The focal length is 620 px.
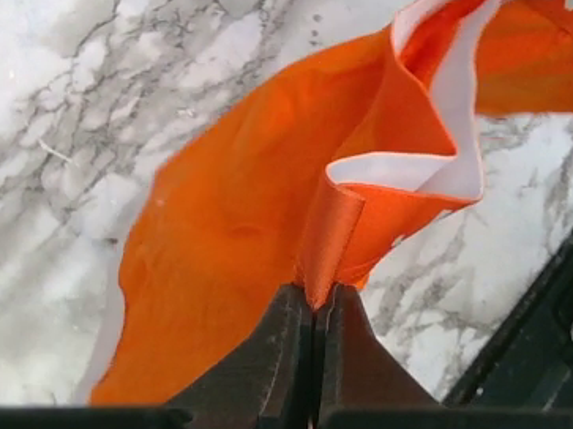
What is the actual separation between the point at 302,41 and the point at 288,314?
0.34m

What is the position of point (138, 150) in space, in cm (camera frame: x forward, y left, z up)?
(38.2, 8.8, 3.8)

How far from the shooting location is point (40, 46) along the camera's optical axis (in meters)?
0.37

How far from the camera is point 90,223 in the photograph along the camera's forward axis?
1.207ft

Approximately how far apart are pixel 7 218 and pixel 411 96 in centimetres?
25.5

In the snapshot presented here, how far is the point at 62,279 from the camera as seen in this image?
359 mm

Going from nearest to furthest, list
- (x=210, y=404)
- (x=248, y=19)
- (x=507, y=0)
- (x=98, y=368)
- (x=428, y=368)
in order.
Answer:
1. (x=210, y=404)
2. (x=507, y=0)
3. (x=98, y=368)
4. (x=248, y=19)
5. (x=428, y=368)

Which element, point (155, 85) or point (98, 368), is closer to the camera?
point (98, 368)

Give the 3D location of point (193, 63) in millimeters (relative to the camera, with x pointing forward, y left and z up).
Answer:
(401, 58, 96)

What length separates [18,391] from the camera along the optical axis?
0.34m

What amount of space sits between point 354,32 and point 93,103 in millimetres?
192

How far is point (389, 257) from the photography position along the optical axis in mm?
445

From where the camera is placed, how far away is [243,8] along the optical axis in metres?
0.42

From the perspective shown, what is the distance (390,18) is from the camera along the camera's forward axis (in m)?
0.47

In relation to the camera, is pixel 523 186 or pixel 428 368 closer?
pixel 428 368

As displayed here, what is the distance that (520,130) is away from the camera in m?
0.51

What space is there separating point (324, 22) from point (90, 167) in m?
0.19
